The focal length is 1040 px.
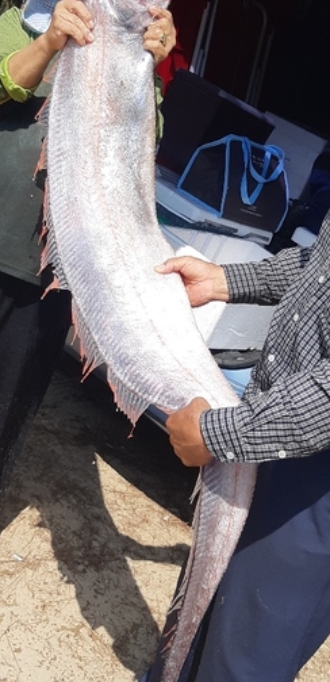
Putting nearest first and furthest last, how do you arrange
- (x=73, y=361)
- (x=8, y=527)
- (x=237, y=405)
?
(x=237, y=405), (x=8, y=527), (x=73, y=361)

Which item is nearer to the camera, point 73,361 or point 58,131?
point 58,131

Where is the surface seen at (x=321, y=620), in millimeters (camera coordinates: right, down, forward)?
(362, 648, 2490)

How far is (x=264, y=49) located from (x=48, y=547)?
296cm

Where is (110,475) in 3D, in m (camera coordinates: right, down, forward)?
(-0.23, 0.56, 4.36)

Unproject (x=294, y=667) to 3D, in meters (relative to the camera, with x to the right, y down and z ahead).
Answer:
(0.30, 0.76, 2.49)

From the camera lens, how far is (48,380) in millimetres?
3389

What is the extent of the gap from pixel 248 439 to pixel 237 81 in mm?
3549

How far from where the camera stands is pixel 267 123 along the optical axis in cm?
490

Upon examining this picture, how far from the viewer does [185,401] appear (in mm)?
2348

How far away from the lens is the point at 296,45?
5501mm

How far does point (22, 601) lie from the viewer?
3.36m

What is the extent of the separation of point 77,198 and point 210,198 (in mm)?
1819

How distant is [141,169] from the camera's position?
2602mm

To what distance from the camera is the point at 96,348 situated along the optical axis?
8.26 feet

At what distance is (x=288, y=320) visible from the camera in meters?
2.37

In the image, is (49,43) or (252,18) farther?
(252,18)

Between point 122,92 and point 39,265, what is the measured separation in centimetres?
72

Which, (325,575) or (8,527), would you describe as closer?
(325,575)

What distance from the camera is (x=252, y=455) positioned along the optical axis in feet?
7.12

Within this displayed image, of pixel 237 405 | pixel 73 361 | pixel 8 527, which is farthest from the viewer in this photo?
pixel 73 361

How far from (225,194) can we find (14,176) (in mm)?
1453

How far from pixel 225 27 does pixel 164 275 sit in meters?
2.92
